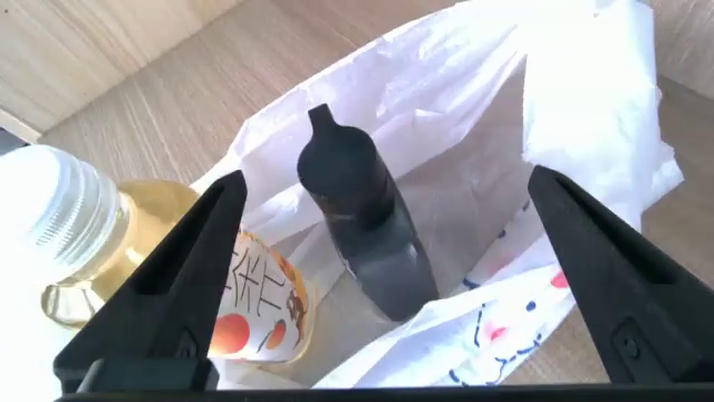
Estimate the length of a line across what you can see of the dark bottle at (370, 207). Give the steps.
True size ≈ 3.4 cm
Opposite edges: (329, 230), (399, 192)
Apparent size = √((399 − 329)² + (230 − 192)²) = 80 px
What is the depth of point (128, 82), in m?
0.436
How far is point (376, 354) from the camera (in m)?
0.158
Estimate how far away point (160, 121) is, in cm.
38.6
